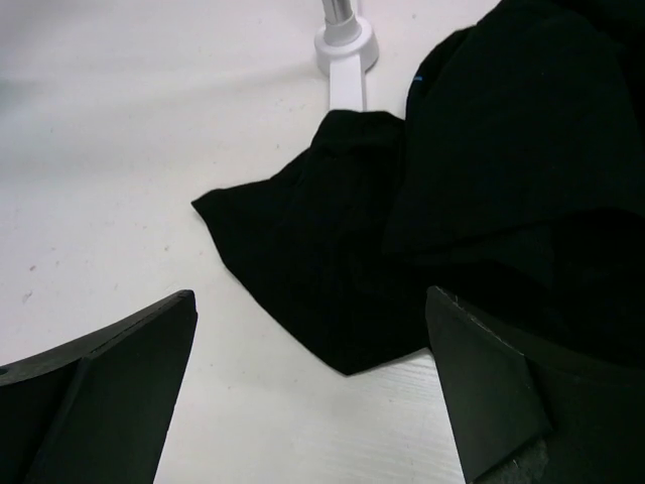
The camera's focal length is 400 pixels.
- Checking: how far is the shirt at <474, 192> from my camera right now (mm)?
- In this image, the depth of the shirt at <474, 192> is roughly 236 millimetres.
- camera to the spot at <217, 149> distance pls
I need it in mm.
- The depth of the spot at <217, 149> is 364 millimetres.
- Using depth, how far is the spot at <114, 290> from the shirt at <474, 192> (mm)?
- distance from the spot at <114, 290> to the shirt at <474, 192> is roughly 279 millimetres
